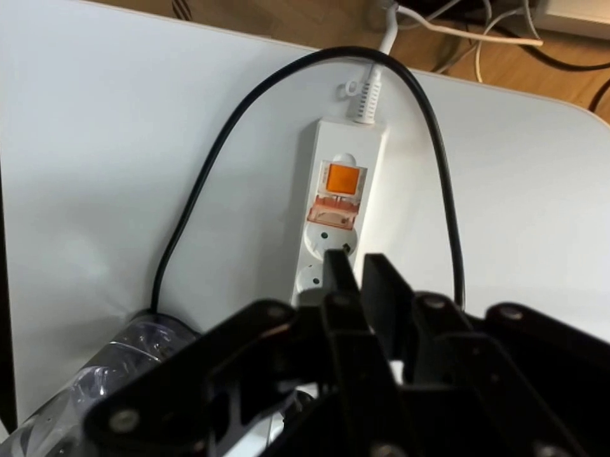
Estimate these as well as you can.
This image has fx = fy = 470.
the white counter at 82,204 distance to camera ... 436mm
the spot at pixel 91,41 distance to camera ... 376mm
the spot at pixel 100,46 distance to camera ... 376mm
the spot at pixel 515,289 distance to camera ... 376mm
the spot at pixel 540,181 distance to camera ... 344mm
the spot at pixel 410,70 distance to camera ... 335mm
